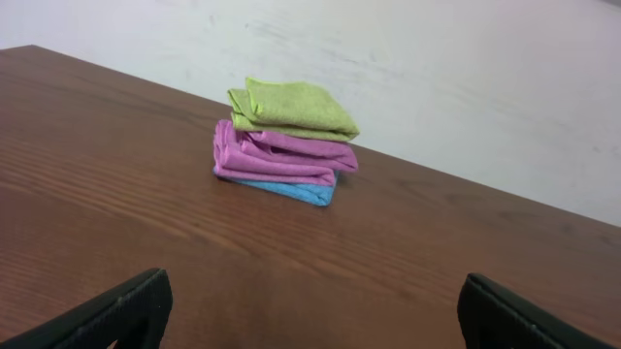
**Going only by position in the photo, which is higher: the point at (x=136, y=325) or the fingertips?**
The fingertips.

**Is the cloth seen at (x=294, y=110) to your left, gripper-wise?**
Yes.

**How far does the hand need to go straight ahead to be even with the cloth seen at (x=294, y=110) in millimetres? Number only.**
311

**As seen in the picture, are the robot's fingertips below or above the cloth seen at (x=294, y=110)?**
Below.

